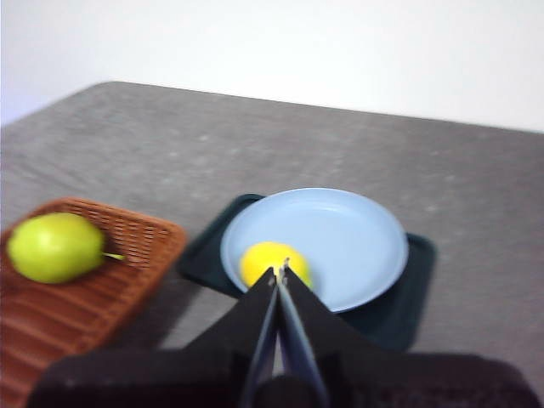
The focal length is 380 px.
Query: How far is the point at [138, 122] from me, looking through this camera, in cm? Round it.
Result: 78
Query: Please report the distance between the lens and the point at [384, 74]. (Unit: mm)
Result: 711
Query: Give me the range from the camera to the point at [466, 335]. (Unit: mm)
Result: 359
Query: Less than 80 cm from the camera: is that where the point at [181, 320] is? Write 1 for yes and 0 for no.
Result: 1
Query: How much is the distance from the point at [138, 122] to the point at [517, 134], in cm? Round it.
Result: 71
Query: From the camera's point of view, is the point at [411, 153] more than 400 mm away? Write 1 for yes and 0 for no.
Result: 1
